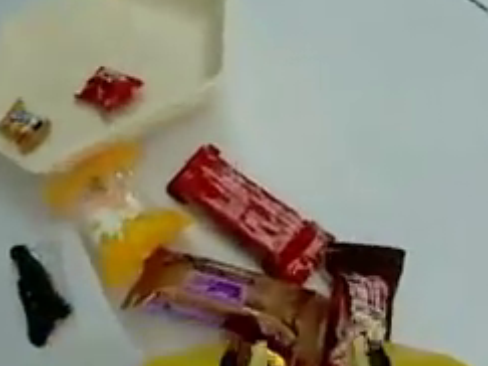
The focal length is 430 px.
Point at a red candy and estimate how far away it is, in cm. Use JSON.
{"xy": [286, 242], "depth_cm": 19.2}
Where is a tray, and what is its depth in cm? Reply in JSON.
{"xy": [143, 21], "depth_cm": 30.8}
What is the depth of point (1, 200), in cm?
20.6
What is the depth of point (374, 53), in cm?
30.1
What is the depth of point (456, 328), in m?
0.180
